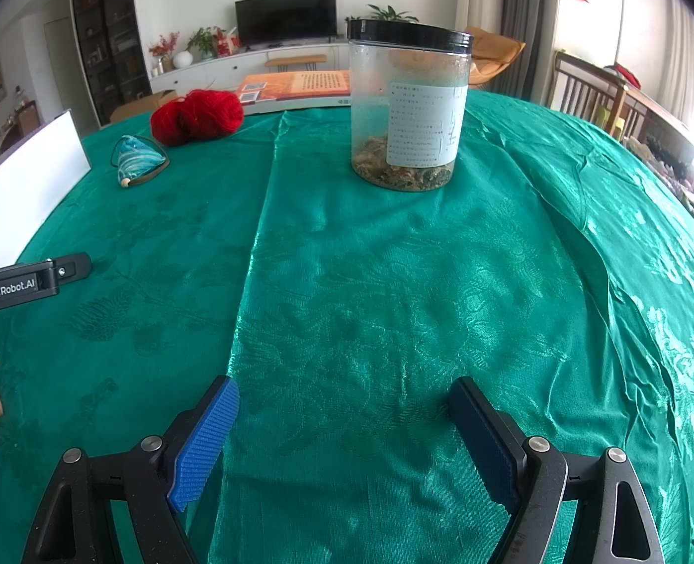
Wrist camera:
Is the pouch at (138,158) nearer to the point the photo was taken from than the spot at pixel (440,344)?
no
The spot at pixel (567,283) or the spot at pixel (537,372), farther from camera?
the spot at pixel (567,283)
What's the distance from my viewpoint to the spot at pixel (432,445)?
4.0 inches
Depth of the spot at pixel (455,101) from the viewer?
6.5 inches
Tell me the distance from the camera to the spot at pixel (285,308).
5.7 inches
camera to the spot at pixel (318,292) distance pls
5.9 inches
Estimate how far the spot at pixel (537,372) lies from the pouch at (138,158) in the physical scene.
14.1 inches
